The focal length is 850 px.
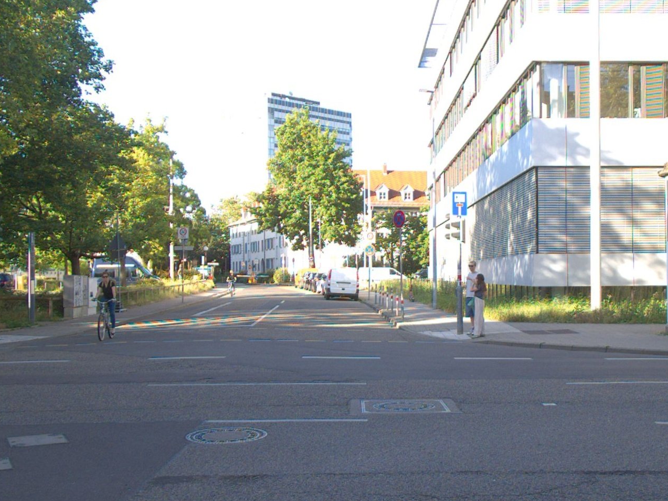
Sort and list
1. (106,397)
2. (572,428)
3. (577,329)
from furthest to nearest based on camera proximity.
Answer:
(577,329) > (106,397) > (572,428)

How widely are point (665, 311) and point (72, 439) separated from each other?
65.2 ft

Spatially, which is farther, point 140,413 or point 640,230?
point 640,230

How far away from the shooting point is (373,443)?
764cm

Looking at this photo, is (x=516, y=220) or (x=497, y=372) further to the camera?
(x=516, y=220)

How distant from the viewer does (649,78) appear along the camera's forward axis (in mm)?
31284

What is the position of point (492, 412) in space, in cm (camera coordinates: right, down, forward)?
(175, 170, 919)

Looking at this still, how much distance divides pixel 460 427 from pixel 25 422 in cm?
470

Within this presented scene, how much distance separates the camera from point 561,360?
15.7m

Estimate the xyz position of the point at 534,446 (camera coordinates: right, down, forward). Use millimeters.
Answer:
(1789, 1665, 7432)

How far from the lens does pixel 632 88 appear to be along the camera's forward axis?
103 feet

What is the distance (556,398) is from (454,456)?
3.68 metres

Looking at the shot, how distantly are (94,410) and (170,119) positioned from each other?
42904mm

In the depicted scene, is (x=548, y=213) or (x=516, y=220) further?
(x=516, y=220)

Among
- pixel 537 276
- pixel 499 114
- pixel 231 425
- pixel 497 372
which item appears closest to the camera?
pixel 231 425

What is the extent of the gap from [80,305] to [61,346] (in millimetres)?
11529

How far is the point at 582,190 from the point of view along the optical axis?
3120 centimetres

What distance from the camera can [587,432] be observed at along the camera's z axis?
797 centimetres

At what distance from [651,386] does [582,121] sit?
2145 centimetres

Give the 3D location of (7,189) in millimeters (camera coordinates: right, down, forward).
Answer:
(-11815, -2109, 31573)

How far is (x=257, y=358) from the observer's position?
15.9 metres

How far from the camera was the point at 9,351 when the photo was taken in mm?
19395

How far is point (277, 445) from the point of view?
7621 mm
